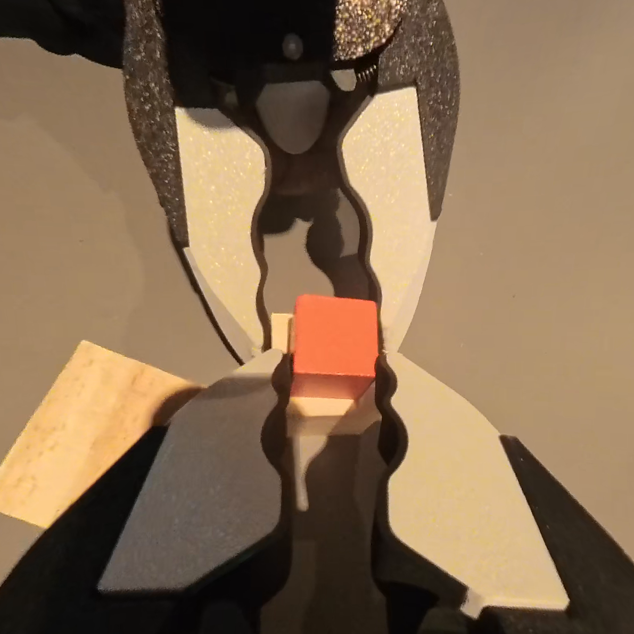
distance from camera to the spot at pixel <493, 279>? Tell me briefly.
Roughly 8.9 in from the viewpoint.
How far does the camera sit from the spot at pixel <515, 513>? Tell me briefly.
2.7 in.
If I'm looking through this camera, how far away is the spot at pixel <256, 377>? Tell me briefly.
Roughly 4.3 in.
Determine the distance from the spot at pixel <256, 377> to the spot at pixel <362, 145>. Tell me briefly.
Somewhere around 3.3 in.
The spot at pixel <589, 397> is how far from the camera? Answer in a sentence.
I'd estimate 8.0 in.
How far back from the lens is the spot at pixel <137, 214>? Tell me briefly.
8.5 in from the camera.
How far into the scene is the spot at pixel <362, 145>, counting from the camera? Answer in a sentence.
The depth is 5.8 in.
